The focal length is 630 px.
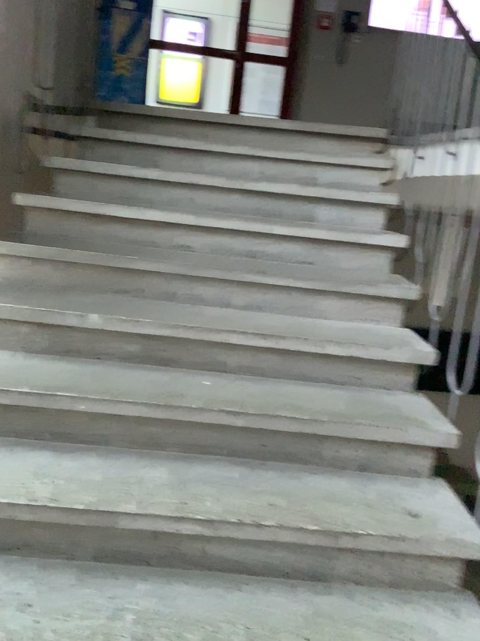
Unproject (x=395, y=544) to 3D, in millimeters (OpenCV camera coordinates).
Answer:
(370, 530, 1506)

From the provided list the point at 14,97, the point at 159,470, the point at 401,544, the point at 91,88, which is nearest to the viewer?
the point at 401,544

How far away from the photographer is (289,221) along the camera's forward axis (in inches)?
105

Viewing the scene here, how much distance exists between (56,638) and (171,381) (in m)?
0.80

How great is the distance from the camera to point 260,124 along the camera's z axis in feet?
10.5

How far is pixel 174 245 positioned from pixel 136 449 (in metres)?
0.97

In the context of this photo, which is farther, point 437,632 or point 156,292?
point 156,292

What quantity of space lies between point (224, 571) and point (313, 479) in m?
0.36

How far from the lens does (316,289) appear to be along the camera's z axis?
2.35 meters

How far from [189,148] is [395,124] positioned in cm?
116

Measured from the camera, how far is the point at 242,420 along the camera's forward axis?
1.79 meters

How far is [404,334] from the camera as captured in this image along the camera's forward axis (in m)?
2.13

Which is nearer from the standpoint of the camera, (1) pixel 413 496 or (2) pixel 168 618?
(2) pixel 168 618

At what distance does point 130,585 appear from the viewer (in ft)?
4.80

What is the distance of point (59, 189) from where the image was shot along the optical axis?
279 cm

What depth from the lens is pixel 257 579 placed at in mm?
1537

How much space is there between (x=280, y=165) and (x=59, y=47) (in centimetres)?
225

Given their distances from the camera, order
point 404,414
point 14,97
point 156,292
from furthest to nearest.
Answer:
point 14,97
point 156,292
point 404,414

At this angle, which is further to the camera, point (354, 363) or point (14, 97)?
point (14, 97)

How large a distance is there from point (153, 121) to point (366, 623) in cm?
263

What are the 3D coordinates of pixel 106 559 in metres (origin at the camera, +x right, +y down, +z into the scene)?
(-0.33, 0.58, 1.53)

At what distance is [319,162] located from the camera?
10.2 ft

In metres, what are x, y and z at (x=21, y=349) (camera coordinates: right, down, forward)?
(-0.70, 0.09, 2.00)
